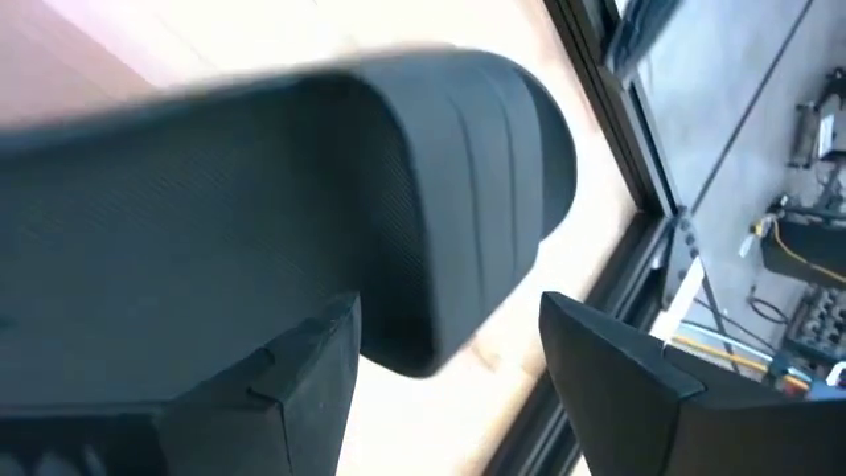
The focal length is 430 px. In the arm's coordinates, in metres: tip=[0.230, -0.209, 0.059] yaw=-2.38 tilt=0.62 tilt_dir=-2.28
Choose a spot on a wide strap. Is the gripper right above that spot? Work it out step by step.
Wide strap: pixel (395, 198)
Where the gripper would land: (381, 262)
Error right in the picture ~ 0.003 m
Error up in the picture ~ 0.022 m
Picture right, in the arm's axes = (cos(yaw), sin(yaw)) = (cos(-2.38), sin(-2.38)) = (-0.724, -0.690)
Picture up, in the arm's axes = (-sin(yaw), cos(yaw)) = (0.690, -0.724)
Move = error right * picture right + error up * picture up = 0.003 * (-0.724, -0.690) + 0.022 * (0.690, -0.724) = (0.013, -0.018) m
Goal = tip + move = (0.230, -0.209) + (0.013, -0.018) = (0.243, -0.227) m
Length of the move = sqrt(0.013**2 + (-0.018)**2) = 0.022 m
Lined up (within 0.02 m)? 0.022 >= 0.02, so no
